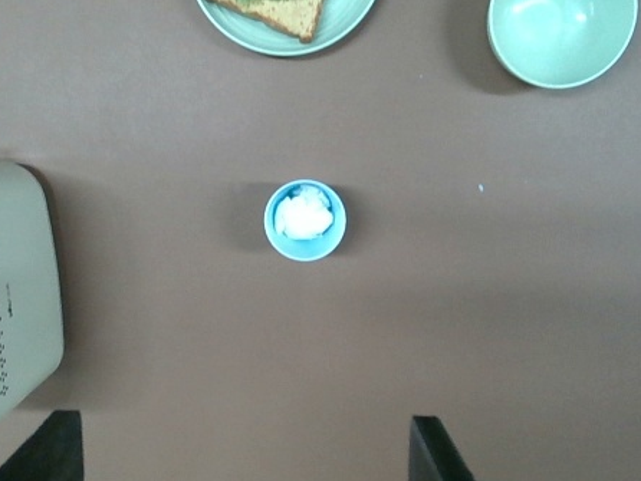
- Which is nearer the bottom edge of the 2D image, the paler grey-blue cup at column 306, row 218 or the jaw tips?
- The jaw tips
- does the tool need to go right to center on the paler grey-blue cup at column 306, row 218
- Yep
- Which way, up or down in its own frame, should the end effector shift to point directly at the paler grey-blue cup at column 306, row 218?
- Up
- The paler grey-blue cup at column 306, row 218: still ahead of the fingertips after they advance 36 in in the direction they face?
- Nope
